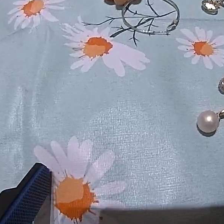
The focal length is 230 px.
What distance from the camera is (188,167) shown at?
4.42 inches

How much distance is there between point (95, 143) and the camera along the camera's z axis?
0.402 feet

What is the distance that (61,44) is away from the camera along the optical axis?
15.6cm

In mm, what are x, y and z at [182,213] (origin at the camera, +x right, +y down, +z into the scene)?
(33, 51, 103)

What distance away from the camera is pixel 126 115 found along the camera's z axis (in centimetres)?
12.8

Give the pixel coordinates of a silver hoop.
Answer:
(150, 16)

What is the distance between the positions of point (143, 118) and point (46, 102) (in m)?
0.058

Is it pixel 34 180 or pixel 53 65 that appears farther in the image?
pixel 53 65

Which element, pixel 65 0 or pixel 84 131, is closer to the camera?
pixel 84 131

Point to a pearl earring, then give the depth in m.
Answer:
[208, 122], 0.115 m

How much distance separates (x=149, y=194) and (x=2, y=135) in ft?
0.298

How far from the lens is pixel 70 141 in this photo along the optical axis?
0.124 metres

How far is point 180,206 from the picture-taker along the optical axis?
0.105 metres

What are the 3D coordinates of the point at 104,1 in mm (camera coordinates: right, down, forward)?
(-8, -89, 174)

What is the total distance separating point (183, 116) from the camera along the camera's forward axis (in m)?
0.125

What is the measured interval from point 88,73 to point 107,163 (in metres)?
0.058

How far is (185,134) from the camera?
0.394 ft

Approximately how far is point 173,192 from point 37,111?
0.291ft

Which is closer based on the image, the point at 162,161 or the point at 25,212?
the point at 25,212
